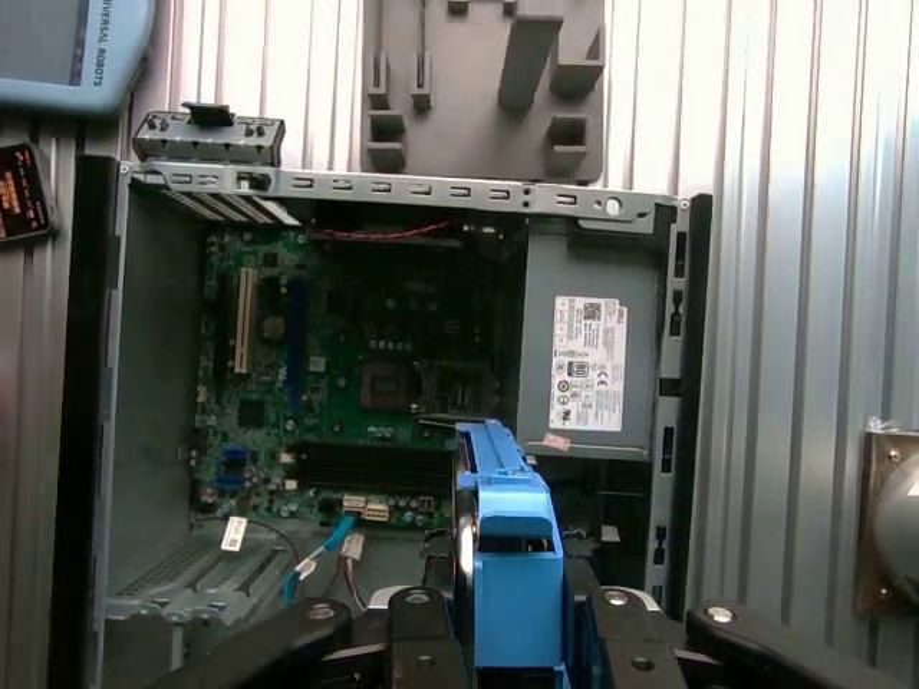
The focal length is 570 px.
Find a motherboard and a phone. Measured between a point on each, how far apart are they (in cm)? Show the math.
Motherboard: at (349, 350), depth: about 47.5 cm
Phone: at (23, 204), depth: about 47.8 cm
Offset in the image plane: about 30.6 cm
Depth offset = 47.8 - 47.5 = 0.3 cm
Straight-line distance = sqrt(offset in the image plane^2 + depth offset^2) = sqrt(30.6^2 + 0.3^2) = 30.6 cm
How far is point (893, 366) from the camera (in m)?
0.49
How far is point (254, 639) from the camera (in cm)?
9.6
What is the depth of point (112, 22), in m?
0.46
